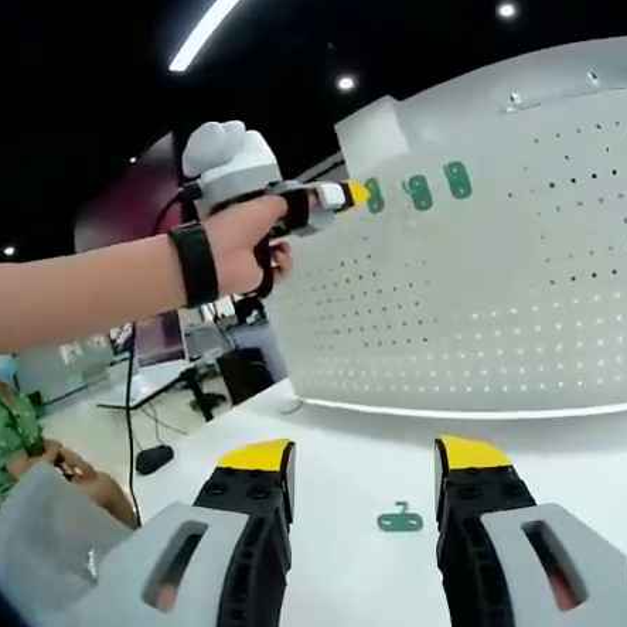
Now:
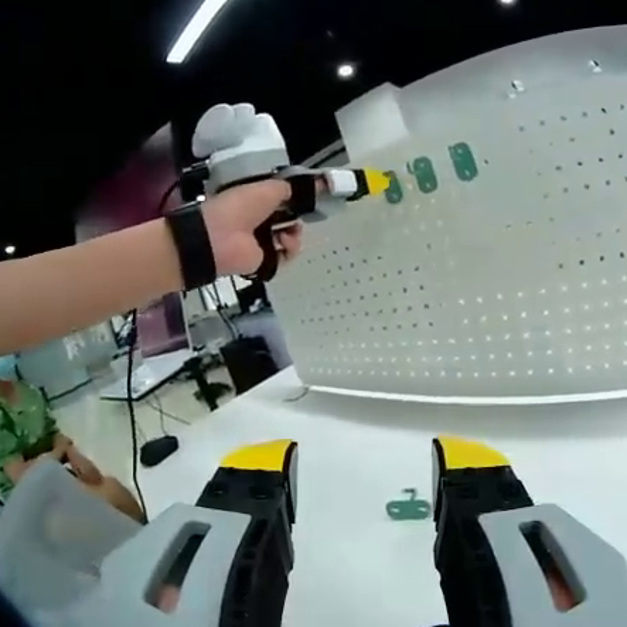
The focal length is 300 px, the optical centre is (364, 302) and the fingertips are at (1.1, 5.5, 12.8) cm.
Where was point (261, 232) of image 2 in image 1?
[259, 250]
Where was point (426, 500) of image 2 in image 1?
[419, 512]
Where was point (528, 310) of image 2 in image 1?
[521, 326]
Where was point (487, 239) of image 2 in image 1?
[481, 257]
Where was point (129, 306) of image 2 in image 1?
[132, 319]
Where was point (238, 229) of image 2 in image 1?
[238, 247]
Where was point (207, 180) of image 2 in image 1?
[199, 200]
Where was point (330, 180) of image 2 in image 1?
[321, 194]
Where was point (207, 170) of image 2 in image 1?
[199, 189]
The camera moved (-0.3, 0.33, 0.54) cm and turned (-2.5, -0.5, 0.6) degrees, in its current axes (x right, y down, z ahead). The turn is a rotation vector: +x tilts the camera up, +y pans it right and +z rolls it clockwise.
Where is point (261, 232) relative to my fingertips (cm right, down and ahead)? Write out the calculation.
Same point in image 1: (259, 250)
Lens distortion: small
Corrected for the turn = (259, 250) rotated by (2.5, 0.5, -0.6) degrees = (260, 238)
Parallax in y = 238 - 232 = 6 px, too small to triangulate
Depth ~ 22.7 cm
Right of the camera ~ -8.4 cm
Down from the camera ~ -5.6 cm
Offset = (right, down, depth) - fingertips = (-8.4, -5.6, 22.7) - (1.1, 5.5, 12.8) = (-9.5, -11.1, 9.9) cm
Between the fingers? no
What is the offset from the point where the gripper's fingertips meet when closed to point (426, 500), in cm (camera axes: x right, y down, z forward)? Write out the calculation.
Same point in image 1: (419, 512)
Lens distortion: too large to triangulate
Depth ~ 22.6 cm
Right of the camera ~ 5.7 cm
Down from the camera ~ 18.1 cm
Offset = (right, down, depth) - fingertips = (5.7, 18.1, 22.6) - (1.1, 5.5, 12.8) = (4.6, 12.6, 9.8) cm
Between the fingers? no
